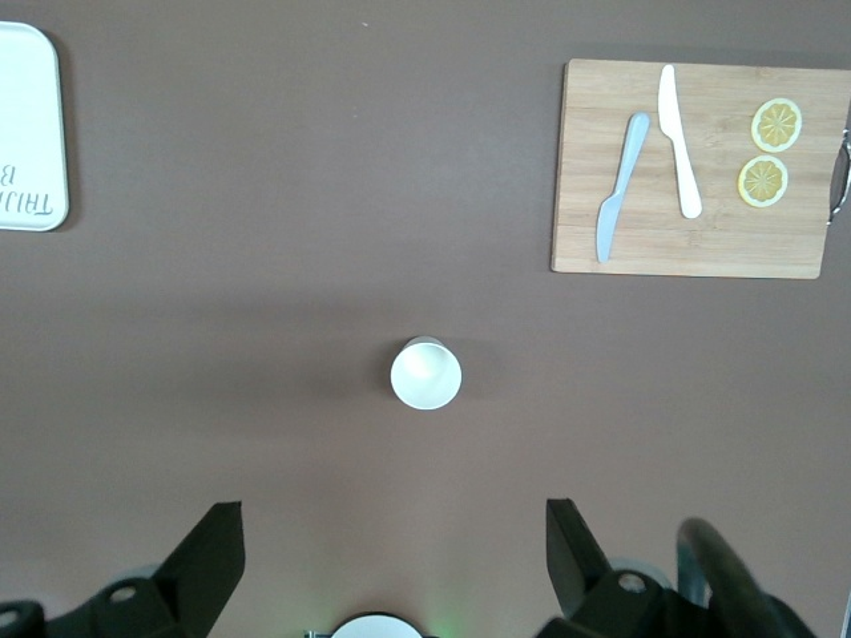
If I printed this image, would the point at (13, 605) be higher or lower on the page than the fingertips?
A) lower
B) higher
A
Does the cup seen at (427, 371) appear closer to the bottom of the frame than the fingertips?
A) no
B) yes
A
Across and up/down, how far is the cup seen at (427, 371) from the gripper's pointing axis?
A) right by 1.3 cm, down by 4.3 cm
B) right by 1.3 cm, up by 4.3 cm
A
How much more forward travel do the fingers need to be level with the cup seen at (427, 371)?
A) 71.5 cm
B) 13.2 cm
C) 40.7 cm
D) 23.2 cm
C
